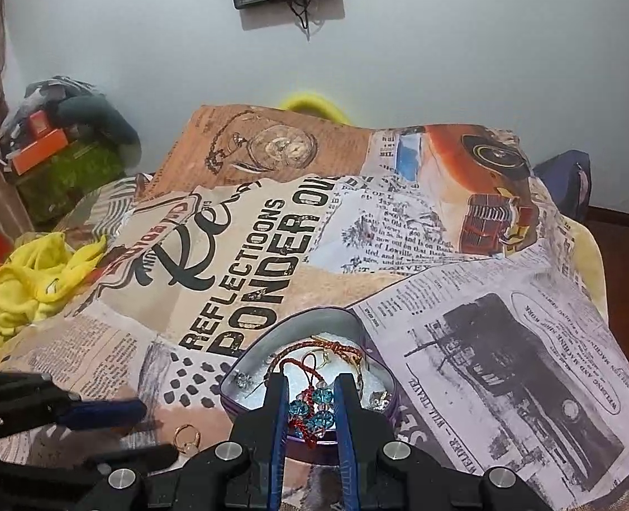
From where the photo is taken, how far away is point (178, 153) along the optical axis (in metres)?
0.66

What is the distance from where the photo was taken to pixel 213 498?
0.06 metres

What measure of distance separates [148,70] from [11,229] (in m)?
1.06

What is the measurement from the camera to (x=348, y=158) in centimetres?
62.0

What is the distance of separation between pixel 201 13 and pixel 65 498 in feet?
5.34

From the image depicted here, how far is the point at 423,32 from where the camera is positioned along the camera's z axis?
1.10 metres

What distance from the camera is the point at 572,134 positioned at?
1158 millimetres

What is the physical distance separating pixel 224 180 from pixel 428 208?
33.7cm

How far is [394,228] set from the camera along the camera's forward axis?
366mm

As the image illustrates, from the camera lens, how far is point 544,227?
0.38 metres

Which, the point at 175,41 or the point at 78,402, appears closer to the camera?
the point at 78,402

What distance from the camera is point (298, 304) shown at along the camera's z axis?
286 millimetres

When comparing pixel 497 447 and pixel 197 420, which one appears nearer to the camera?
pixel 497 447

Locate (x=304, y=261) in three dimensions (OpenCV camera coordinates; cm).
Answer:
(-0.9, 0.5, 32.4)

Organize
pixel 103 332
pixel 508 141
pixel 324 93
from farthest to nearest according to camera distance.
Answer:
pixel 324 93
pixel 508 141
pixel 103 332

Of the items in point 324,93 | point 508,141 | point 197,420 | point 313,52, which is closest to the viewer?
point 197,420

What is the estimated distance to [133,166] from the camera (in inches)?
66.23

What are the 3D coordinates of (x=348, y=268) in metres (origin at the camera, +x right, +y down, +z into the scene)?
(0.031, 0.012, 0.320)

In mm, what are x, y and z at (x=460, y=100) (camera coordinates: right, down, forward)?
(593, -655, 1232)

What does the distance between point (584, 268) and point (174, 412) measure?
506 mm

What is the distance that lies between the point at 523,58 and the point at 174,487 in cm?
157.7

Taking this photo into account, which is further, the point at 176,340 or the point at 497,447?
the point at 176,340

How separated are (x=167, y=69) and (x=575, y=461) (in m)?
1.77
